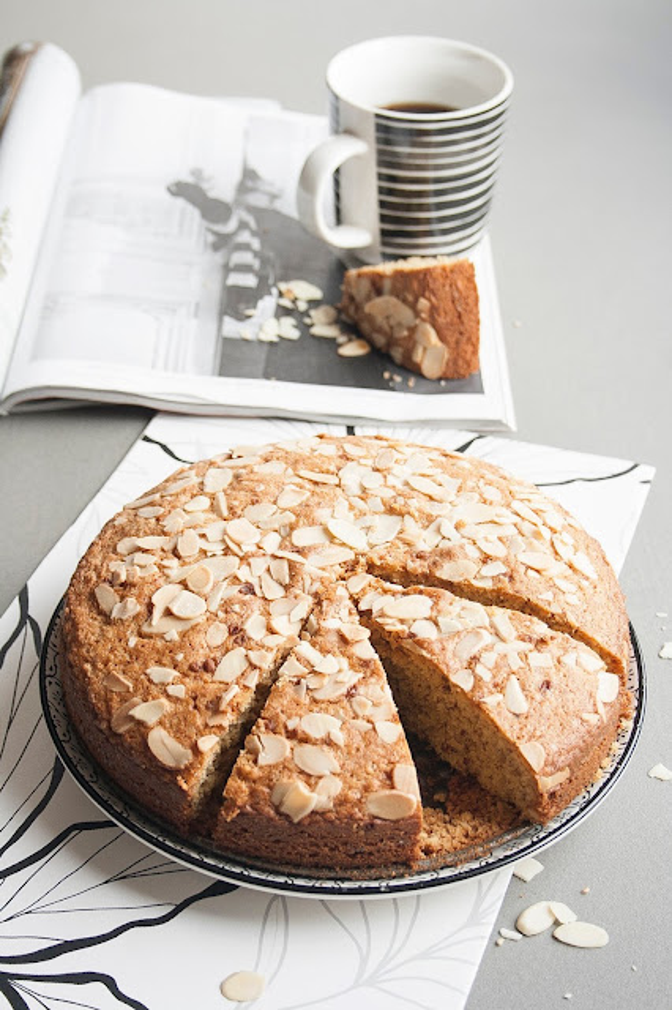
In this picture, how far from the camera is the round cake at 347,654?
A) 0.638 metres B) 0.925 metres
A)
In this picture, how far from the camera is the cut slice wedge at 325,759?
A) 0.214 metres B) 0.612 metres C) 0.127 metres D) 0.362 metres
B)
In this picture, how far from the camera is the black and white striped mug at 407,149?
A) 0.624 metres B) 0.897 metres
B)
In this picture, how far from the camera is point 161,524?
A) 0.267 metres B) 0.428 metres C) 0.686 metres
C)
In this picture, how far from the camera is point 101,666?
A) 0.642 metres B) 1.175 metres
A)
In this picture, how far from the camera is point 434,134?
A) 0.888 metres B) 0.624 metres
A)
